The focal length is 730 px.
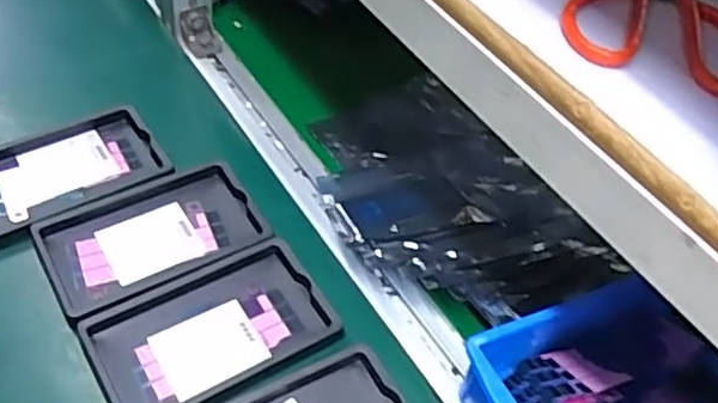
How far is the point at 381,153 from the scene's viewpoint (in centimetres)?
62.2

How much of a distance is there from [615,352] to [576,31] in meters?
0.24

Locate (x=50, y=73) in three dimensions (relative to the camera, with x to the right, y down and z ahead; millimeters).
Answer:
(-278, -116, 648)

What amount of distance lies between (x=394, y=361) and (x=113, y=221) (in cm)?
23.6

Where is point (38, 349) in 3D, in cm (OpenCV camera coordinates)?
(-21.5, 10.0, 47.7)

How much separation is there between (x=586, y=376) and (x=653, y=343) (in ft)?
0.20

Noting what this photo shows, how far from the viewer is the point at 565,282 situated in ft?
1.76

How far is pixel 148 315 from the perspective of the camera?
19.63 inches

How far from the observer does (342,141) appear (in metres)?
0.64

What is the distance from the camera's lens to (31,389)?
463mm

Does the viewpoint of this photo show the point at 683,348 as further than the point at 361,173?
No

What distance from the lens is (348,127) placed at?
0.65 meters

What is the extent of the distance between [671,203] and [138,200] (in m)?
0.39

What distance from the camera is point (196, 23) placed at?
69.8cm

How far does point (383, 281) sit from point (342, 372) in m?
0.09

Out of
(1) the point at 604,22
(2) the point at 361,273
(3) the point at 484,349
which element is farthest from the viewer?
(2) the point at 361,273

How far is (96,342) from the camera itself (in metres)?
0.48

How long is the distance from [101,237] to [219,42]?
256mm

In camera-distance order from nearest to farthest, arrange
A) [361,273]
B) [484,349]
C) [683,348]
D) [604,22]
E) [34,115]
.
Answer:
1. [604,22]
2. [484,349]
3. [683,348]
4. [361,273]
5. [34,115]

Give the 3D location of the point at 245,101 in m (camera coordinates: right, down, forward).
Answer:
(-0.105, -0.093, 0.676)

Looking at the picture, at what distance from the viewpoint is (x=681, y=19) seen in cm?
40.3

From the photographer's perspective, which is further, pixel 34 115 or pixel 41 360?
pixel 34 115
